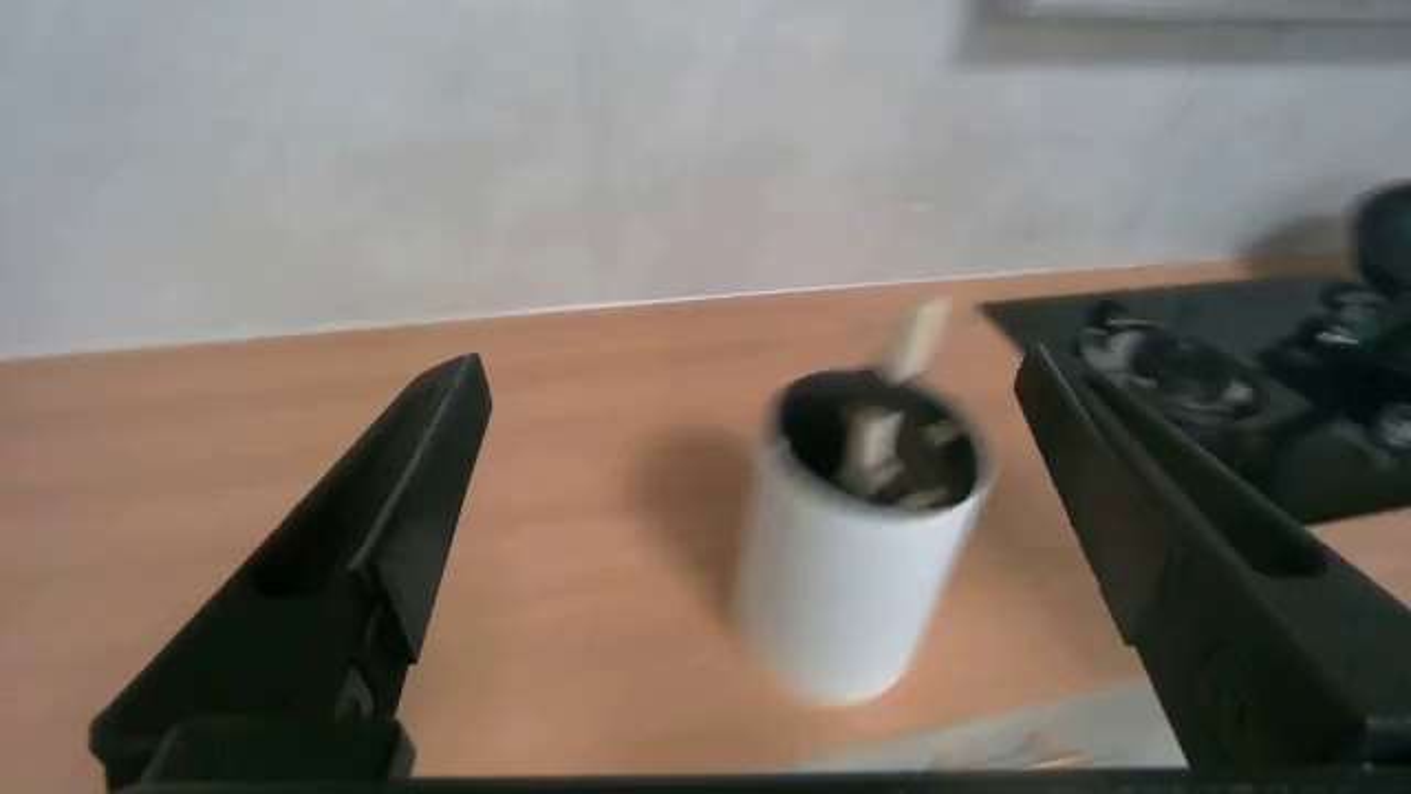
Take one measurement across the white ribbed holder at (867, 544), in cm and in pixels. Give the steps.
True span: about 13.1 cm
Opposite edges: (755, 493), (946, 580)
Apparent span = sqrt((946 - 755)^2 + (580 - 493)^2) = 210 px
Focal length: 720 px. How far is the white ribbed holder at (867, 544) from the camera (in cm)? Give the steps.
Distance from the camera = focal length * true span / apparent span = 720 * 13.1 / 210 = 44.9 cm
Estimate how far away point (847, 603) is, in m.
0.45
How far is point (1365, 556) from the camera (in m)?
0.70
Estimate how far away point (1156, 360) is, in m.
0.89
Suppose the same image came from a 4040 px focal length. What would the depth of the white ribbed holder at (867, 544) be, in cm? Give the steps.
Distance from the camera = focal length * true span / apparent span = 4040 * 13.1 / 210 = 252.0 cm
